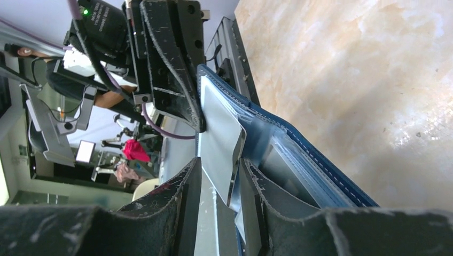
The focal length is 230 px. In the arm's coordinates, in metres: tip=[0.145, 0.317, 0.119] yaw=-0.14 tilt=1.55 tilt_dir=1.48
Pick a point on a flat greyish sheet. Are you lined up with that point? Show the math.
Flat greyish sheet: pixel (219, 134)
Where the gripper would land if it went straight down: (231, 164)
Error right in the image ≈ -0.001 m
Error up in the image ≈ 0.023 m
Image right, in the arm's axes = (cos(yaw), sin(yaw)) = (cos(-0.14), sin(-0.14)) = (0.990, -0.140)
Image up, in the arm's axes = (-sin(yaw), cos(yaw)) = (0.140, 0.990)
Move = error right × image right + error up × image up = -0.001 × (0.990, -0.140) + 0.023 × (0.140, 0.990) = (0.002, 0.023) m
Goal = tip + move = (0.145, 0.317) + (0.002, 0.023) = (0.147, 0.340) m
Length of the move = √(0.002² + 0.023²) = 0.023 m
Lined up (within 0.02 m)? 0.023 ≥ 0.02, so no
